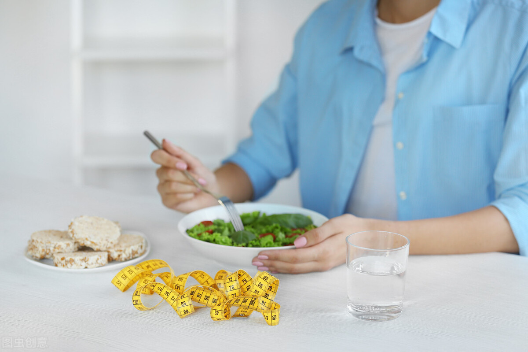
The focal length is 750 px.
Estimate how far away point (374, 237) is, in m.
0.934
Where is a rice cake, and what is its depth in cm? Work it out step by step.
Location: (81, 259)
Edge pixels: (53, 261), (108, 258)
Span in pixels = √((108 - 53)² + (261 - 258)²) = 55 px
Real span ≈ 7.4 cm
Depth = focal length · real span / span in pixels = 750 · 7.4 / 55 = 100.9 cm
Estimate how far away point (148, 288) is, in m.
0.958
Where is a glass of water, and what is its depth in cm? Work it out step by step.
Location: (375, 274)
Edge pixels: (374, 320), (378, 231)
Span in pixels = √((378 - 374)² + (320 - 231)²) = 89 px
Real span ≈ 10.8 cm
Depth = focal length · real span / span in pixels = 750 · 10.8 / 89 = 91.0 cm
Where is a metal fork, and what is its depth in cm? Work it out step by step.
Location: (217, 197)
Edge pixels: (144, 131), (243, 224)
Span in pixels = √((243 - 144)² + (224 - 131)²) = 136 px
Real span ≈ 21.2 cm
Depth = focal length · real span / span in pixels = 750 · 21.2 / 136 = 116.9 cm
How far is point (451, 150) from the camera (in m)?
1.331
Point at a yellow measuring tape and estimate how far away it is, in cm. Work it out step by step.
Location: (203, 290)
Edge pixels: (111, 279), (280, 306)
Span in pixels = √((280 - 111)² + (306 - 279)²) = 171 px
Real span ≈ 21.4 cm
Depth = focal length · real span / span in pixels = 750 · 21.4 / 171 = 93.9 cm
